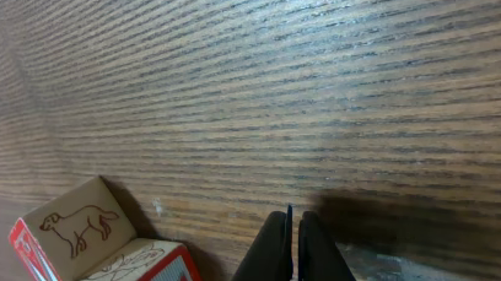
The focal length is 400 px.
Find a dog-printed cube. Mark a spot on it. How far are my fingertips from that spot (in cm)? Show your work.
Where the fingertips would meet: at (293, 229), depth ~ 9.5 cm
Dog-printed cube: at (75, 230), depth ~ 14.1 cm
Ahead = object depth - fingertip depth = 14.1 - 9.5 = 4.6 cm
Right of the fingertips ~ -7.8 cm
Down from the fingertips ~ 1.7 cm
Straight-line distance = sqrt(ahead**2 + right**2 + down**2) = sqrt(4.6**2 + (-7.8)**2 + 1.7**2) = 9.2 cm
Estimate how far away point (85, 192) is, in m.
0.150
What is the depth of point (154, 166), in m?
0.132
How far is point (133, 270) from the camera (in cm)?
12.8
